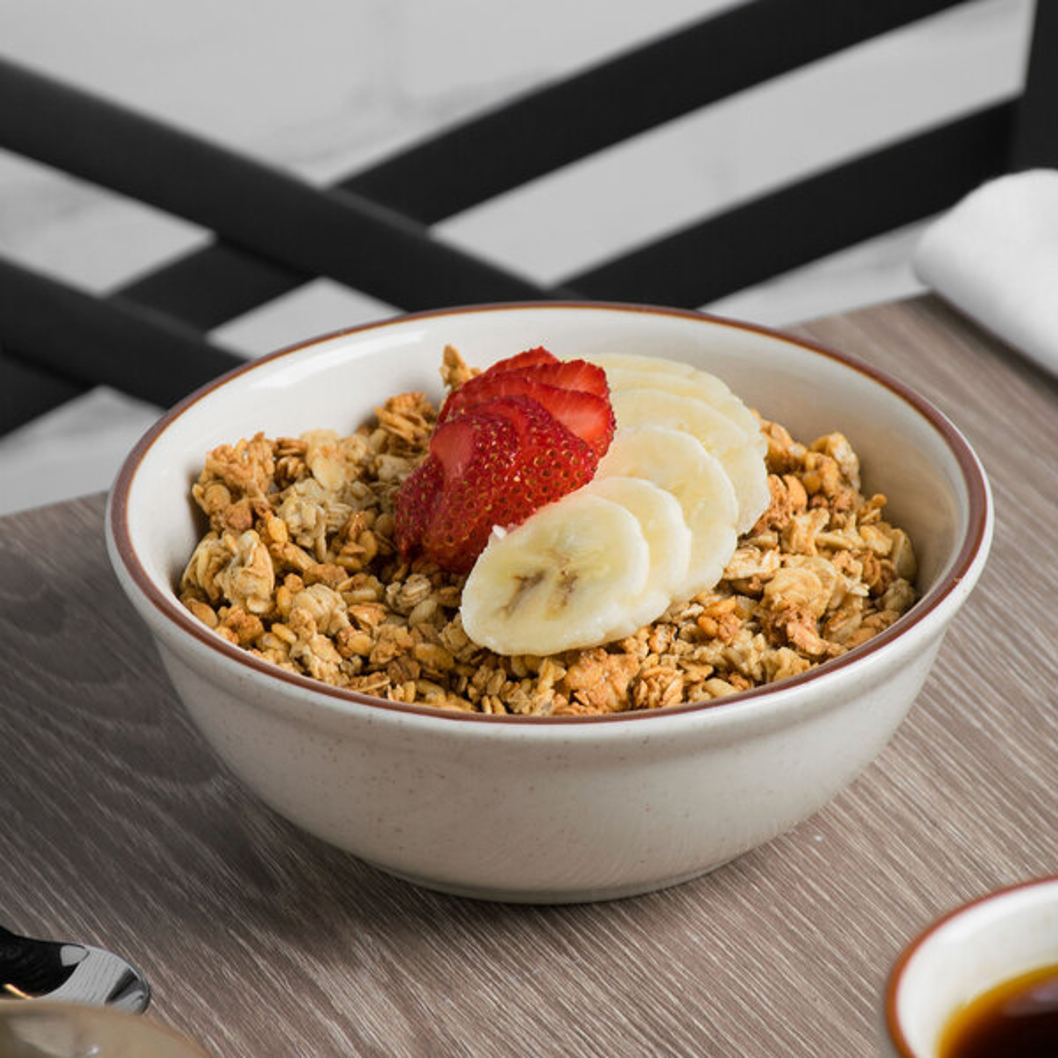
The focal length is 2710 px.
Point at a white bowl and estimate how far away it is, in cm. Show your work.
Pixel: (517, 762)
Endpoints: (157, 642), (961, 600)
Apparent size = √((961 - 157)² + (642 - 600)²) = 805 px
Actual size ≈ 14.0 cm
Distance = focal length · actual size / apparent size = 2710 · 14.0 / 805 = 47.1 cm
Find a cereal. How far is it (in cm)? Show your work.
Pixel: (408, 623)
Endpoints: (191, 559), (910, 602)
Apparent size = √((910 - 191)² + (602 - 559)²) = 720 px
Actual size ≈ 13.5 cm
Distance = focal length · actual size / apparent size = 2710 · 13.5 / 720 = 50.8 cm
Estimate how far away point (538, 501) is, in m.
0.503
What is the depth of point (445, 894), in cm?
49.4
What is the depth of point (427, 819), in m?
0.462
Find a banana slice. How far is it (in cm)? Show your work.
Pixel: (559, 579)
Endpoints: (464, 628), (644, 536)
Apparent size = √((644 - 464)² + (628 - 536)²) = 202 px
Actual size ≈ 3.6 cm
Distance = focal length · actual size / apparent size = 2710 · 3.6 / 202 = 48.3 cm
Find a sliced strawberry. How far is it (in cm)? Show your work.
Pixel: (543, 394)
Endpoints: (455, 390), (612, 420)
Apparent size = √((612 - 455)² + (420 - 390)²) = 160 px
Actual size ≈ 3.0 cm
Distance = focal length · actual size / apparent size = 2710 · 3.0 / 160 = 50.8 cm
